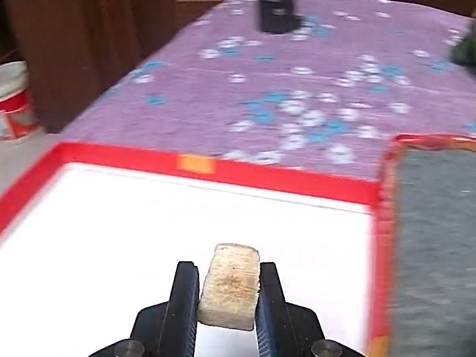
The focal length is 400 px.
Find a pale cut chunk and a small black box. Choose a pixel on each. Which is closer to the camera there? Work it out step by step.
Pale cut chunk: at (230, 295), depth ≈ 10.5 cm
Small black box: at (276, 10), depth ≈ 55.7 cm
Comparison: 10.5 < 55.7
Closer: pale cut chunk
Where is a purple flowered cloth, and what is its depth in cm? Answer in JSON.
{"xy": [292, 70], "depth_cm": 47.3}
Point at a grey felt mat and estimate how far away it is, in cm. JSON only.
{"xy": [441, 262], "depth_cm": 23.2}
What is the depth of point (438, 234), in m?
0.250
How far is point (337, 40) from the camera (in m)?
0.551
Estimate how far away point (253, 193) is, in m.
0.297
